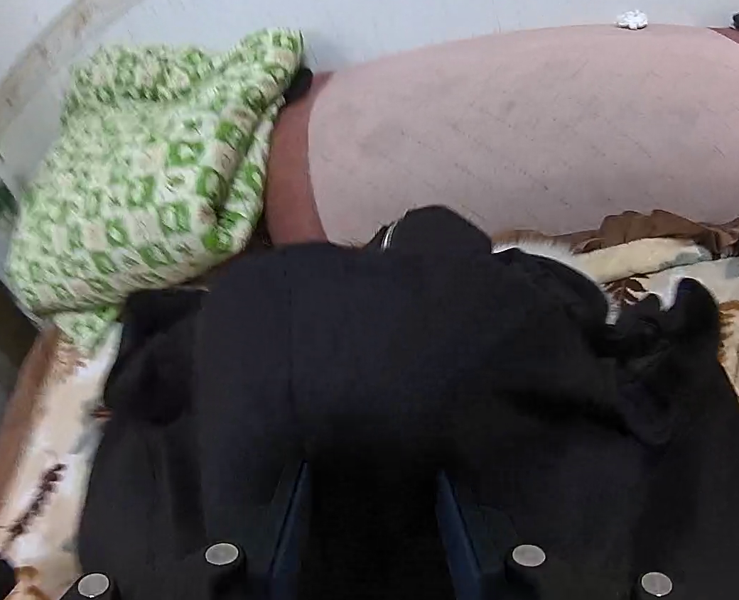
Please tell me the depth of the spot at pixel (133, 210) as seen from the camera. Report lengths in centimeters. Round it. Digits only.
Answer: 43
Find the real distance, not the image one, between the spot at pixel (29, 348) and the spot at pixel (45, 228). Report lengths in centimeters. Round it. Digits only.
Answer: 58
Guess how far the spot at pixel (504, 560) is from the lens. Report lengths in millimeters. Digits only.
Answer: 70
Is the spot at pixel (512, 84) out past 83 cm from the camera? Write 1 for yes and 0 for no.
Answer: 0
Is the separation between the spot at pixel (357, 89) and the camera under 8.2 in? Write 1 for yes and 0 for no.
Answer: 0
